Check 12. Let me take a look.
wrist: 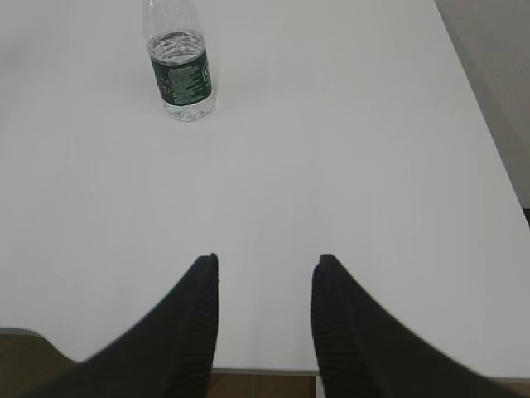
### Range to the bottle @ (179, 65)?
0.412m.

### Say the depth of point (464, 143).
0.446m.

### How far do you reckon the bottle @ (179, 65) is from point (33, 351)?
0.282m.

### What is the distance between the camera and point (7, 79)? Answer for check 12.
0.514m.

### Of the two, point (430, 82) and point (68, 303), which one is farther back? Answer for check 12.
Point (430, 82).

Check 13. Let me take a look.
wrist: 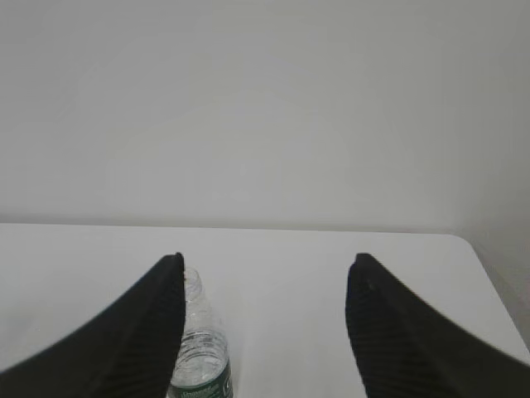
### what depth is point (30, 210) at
0.698m.

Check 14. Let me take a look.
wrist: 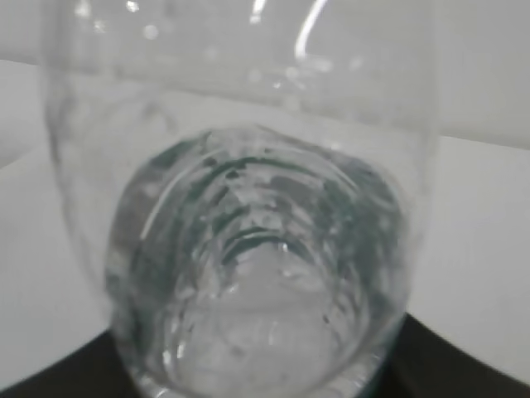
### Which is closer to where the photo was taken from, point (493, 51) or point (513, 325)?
Point (513, 325).

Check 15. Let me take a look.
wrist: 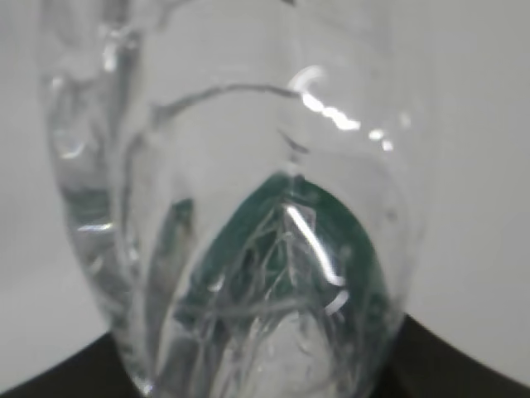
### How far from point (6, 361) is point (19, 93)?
0.161m.

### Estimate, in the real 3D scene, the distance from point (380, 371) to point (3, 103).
0.242m.

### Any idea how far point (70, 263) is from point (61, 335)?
0.051m.

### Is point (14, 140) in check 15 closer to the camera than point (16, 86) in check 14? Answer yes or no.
Yes.

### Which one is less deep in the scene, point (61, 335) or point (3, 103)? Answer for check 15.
Point (3, 103).

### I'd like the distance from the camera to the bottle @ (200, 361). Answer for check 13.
0.344m.

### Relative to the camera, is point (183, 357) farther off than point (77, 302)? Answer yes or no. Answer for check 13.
No.

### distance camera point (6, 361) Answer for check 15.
0.249m.

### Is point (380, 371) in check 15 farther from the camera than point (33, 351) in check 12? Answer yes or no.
No.

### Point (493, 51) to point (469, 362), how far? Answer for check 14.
0.410m.

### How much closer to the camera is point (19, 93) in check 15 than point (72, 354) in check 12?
0.075m.

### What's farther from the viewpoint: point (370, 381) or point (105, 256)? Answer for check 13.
Point (105, 256).

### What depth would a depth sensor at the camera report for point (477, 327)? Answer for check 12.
0.325m.

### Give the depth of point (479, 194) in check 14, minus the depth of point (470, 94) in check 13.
-0.174m.

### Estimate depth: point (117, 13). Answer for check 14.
0.393m.

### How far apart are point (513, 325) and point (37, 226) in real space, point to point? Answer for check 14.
0.337m.

